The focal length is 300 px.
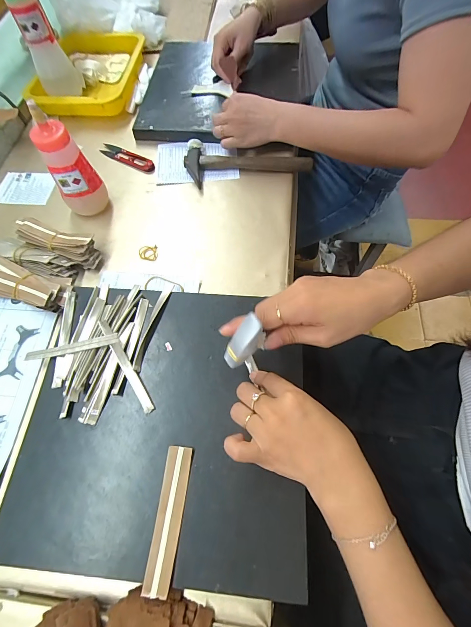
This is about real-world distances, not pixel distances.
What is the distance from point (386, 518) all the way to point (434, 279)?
0.22 m

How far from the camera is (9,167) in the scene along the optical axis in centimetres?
55.7

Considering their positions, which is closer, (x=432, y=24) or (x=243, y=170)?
(x=432, y=24)

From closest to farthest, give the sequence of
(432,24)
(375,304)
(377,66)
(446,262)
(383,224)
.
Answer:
(375,304) < (446,262) < (432,24) < (377,66) < (383,224)

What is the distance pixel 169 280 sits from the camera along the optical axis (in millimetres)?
432

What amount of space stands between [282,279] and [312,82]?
792 mm

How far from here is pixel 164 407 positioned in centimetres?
34.1

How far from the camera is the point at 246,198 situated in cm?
50.4

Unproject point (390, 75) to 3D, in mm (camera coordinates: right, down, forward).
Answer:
(245, -376, 481)

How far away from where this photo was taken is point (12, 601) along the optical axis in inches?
11.45

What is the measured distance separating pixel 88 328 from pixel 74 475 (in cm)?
16.0

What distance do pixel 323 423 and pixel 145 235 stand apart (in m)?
0.37

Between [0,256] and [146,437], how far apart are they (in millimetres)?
331

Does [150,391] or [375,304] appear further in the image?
[150,391]

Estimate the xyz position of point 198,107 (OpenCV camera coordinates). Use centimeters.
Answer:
(-6.8, -38.5, 56.7)

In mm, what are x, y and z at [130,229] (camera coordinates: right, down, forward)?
(-166, -133, 480)

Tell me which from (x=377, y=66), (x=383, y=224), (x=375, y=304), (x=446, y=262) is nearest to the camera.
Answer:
(x=375, y=304)

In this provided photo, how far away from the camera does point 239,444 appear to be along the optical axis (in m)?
0.27

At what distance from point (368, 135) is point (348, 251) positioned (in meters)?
0.69

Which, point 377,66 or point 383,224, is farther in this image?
point 383,224

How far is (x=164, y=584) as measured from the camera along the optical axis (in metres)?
0.27

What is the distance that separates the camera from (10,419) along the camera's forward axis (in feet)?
1.18

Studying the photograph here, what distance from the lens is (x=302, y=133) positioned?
0.46 metres
